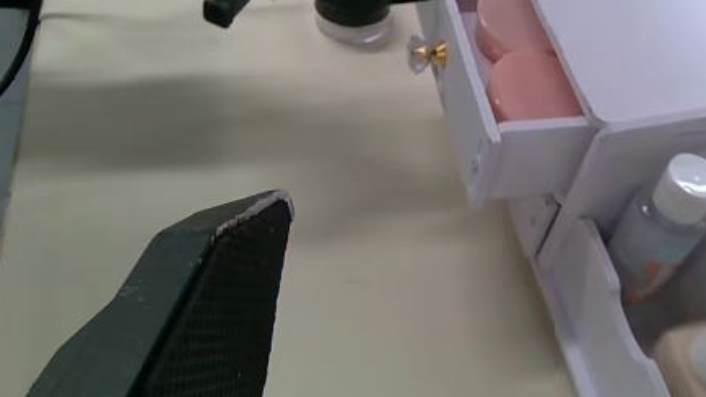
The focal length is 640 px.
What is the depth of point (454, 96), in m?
0.295
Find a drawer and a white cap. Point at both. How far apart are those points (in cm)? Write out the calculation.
Drawer: pixel (513, 157), depth ≈ 26.1 cm
White cap: pixel (687, 189), depth ≈ 24.9 cm
Difference across the image ≈ 6.8 cm
Depth difference = 26.1 - 24.9 = 1.2 cm
Straight-line distance = sqrt(difference across the image^2 + depth difference^2) = sqrt(6.8^2 + 1.2^2) = 6.9 cm
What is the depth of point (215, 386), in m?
0.070
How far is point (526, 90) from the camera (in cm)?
28.7
